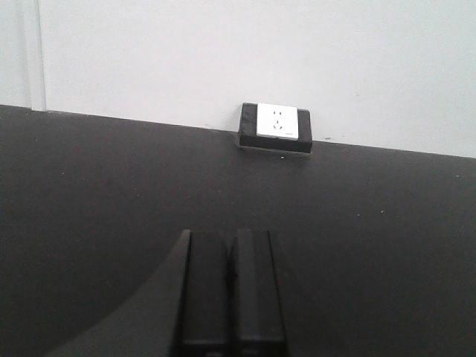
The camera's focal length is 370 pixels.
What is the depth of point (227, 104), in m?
0.794
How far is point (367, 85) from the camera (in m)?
0.779
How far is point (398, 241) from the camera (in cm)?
47.2
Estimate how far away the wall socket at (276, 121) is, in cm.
75.8
